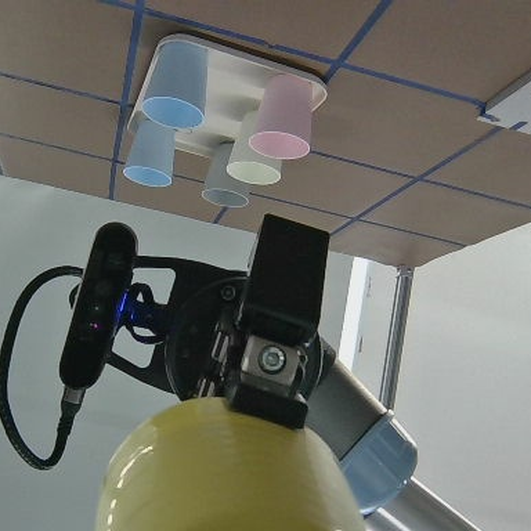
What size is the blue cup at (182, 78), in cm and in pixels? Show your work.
Real size: about 10.1 cm
Edges: (168, 126), (193, 44)
Size in the image = sqrt((193 - 168)^2 + (126 - 44)^2) = 86 px
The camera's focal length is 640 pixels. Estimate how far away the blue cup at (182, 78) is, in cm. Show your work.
Distance from the camera = focal length * real size / size in the image = 640 * 10.1 / 86 = 75.2 cm
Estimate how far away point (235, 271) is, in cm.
32.7
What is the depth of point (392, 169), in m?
1.01
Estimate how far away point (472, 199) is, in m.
1.07
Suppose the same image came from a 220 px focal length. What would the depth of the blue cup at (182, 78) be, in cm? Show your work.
Distance from the camera = focal length * real size / size in the image = 220 * 10.1 / 86 = 25.8 cm
